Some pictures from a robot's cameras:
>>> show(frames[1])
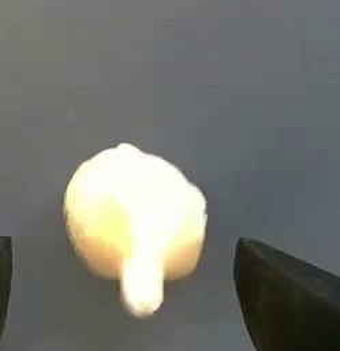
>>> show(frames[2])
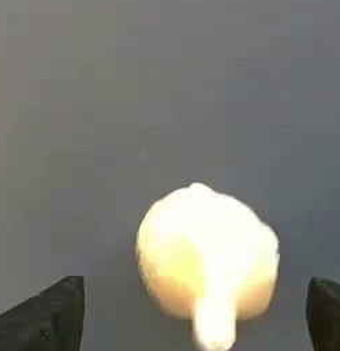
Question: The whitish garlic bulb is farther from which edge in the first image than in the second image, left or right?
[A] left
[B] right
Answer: B

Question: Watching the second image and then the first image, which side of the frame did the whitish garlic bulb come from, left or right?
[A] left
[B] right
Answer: B

